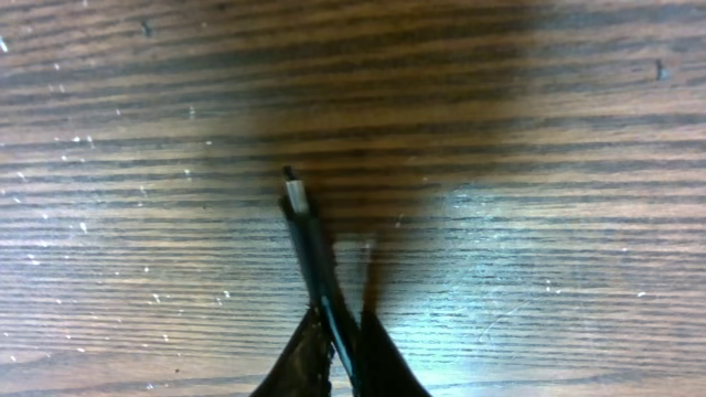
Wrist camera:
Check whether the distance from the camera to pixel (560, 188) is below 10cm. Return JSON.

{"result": true}

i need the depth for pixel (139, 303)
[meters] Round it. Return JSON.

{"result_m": 0.10}

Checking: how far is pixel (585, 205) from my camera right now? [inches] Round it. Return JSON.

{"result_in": 3}

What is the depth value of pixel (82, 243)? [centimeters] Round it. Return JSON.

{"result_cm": 9}

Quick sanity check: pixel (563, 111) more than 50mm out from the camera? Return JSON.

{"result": true}

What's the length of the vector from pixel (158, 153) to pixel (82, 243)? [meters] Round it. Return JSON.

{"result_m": 0.04}

